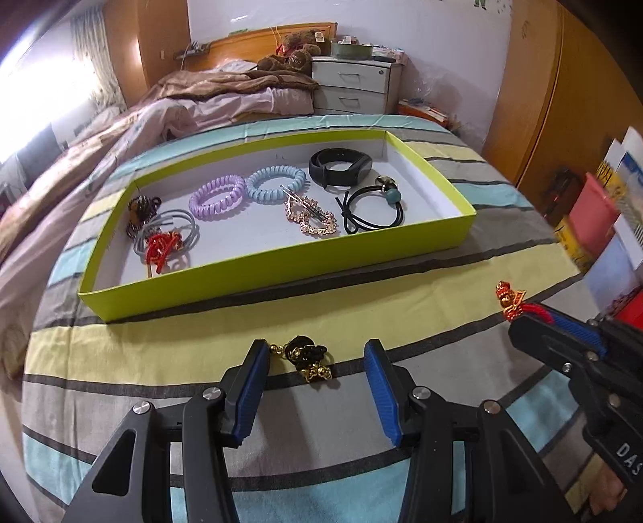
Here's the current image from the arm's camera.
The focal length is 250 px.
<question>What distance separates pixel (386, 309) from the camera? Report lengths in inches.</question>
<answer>5.5 in</answer>
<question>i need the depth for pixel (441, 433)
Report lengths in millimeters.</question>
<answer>57 mm</answer>
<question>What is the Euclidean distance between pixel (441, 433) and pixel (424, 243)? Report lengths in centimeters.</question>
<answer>12.3 cm</answer>
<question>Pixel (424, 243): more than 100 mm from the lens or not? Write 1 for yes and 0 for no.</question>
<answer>1</answer>
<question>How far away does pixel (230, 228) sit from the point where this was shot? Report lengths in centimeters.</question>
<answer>17.6 cm</answer>
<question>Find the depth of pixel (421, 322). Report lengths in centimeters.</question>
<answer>13.5 cm</answer>
